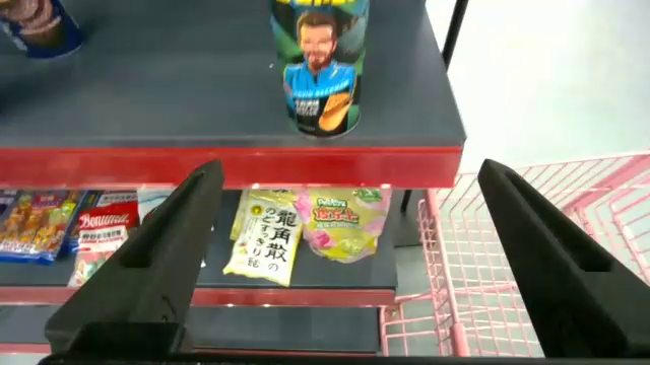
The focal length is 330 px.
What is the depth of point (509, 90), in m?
1.783
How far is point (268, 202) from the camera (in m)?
0.712
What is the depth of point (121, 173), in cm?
29.6
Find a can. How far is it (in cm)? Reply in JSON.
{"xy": [319, 26], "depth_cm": 19.8}
